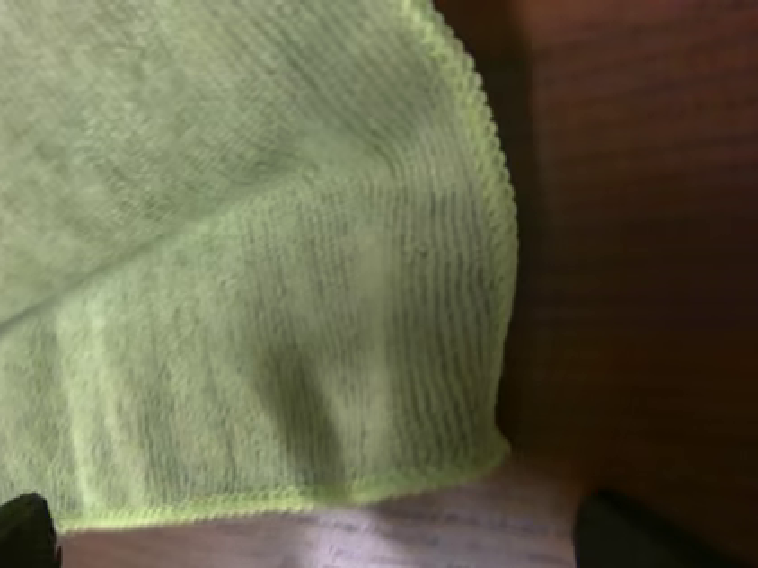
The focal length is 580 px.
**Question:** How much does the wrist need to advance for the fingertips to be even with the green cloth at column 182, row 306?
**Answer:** To be level with the green cloth at column 182, row 306, the gripper must still advance 43 mm.

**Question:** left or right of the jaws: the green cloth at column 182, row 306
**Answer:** To grasp the green cloth at column 182, row 306, the jaws have to slide left.

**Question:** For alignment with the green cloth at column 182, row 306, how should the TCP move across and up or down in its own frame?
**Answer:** In the tool frame, pointing the fingers straight at the green cloth at column 182, row 306 calls for a shift of 26 mm to the left and 22 mm up.

